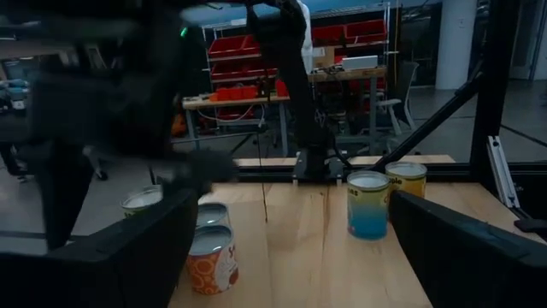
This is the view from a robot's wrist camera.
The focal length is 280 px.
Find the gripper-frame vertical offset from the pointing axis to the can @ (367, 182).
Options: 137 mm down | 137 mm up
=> 137 mm down
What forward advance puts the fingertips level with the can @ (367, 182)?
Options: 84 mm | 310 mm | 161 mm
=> 310 mm
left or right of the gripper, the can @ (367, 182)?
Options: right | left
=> right
